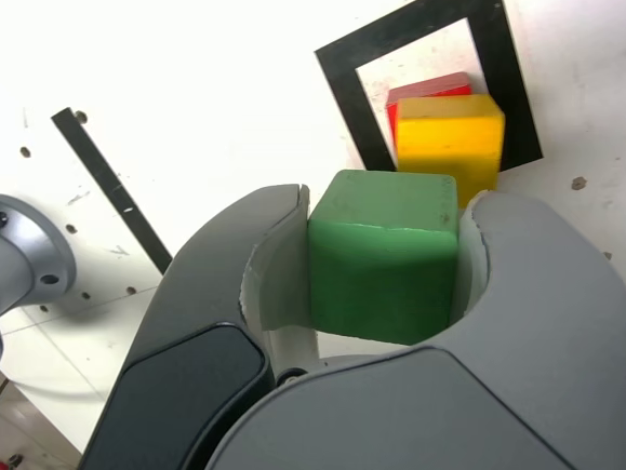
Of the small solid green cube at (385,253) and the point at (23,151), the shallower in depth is the small solid green cube at (385,253).
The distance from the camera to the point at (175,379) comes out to 67 mm.
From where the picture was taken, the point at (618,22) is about 203 mm away.
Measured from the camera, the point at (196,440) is 59 mm away.
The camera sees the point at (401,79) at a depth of 235 mm.
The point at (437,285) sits 108 mm from the camera.
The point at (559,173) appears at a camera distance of 243 mm.
